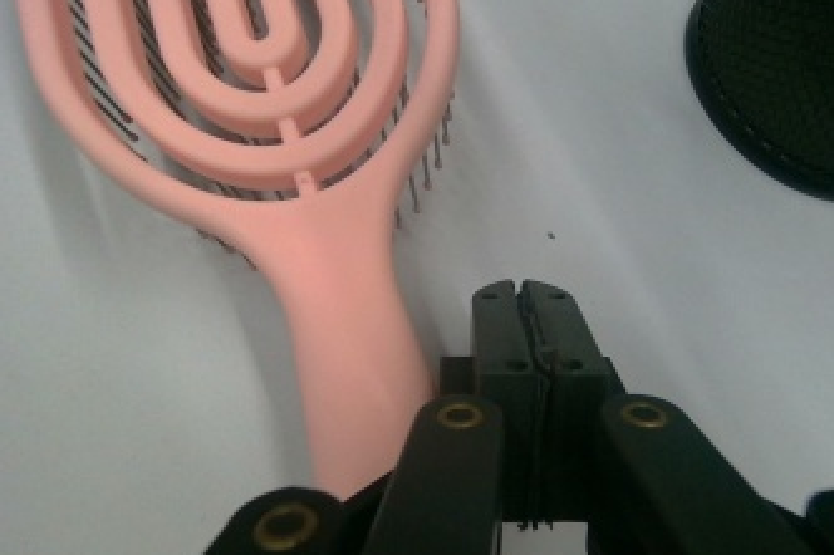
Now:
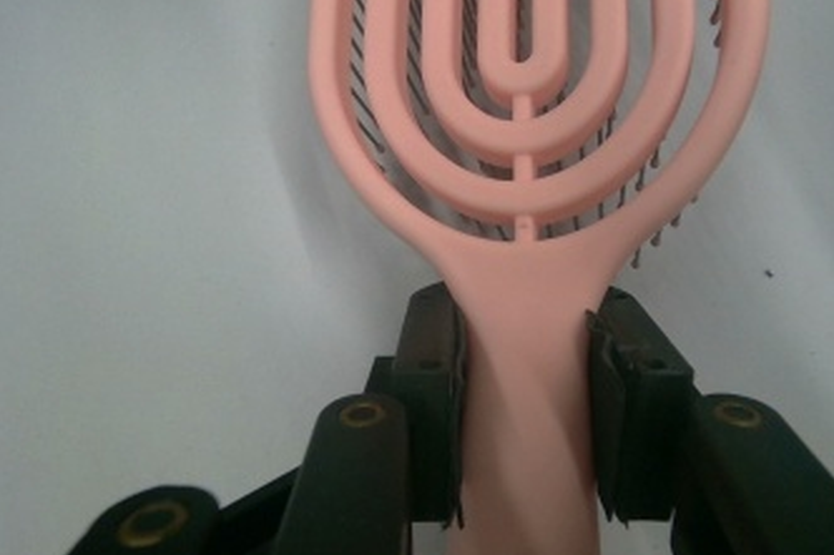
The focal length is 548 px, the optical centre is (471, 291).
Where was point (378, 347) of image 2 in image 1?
[180, 320]
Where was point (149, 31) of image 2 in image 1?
out of view
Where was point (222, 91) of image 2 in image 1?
[19, 77]
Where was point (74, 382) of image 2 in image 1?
out of view
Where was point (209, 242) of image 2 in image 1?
out of view
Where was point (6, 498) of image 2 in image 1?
out of view
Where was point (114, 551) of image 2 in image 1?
on the gripper
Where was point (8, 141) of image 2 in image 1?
out of view
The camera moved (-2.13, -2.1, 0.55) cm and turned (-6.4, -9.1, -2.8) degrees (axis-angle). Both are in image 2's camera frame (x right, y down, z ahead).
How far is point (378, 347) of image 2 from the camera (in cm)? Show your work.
Match in image 1: (180, 320)
Lens distortion: small
With the camera's turn undone = (180, 320) rotated by (6.4, 9.1, 2.8) degrees = (284, 247)
Disparity in y = 247 - 347 = -100 px
Pixels from centre = 247 - 291 = -44 px
Depth = (focal length * move down - pixels from centre * move ahead) / disparity = (548 * (-2.1) - (-44) * 0.55) / (-100) = (-1150.8 - (-24.2)) / (-100) = -1126.6 / (-100) = 11.3 cm
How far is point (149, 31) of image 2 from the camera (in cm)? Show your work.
Match in image 1: out of view, so can't triangulate
Depth by eye ~ 12.6 cm
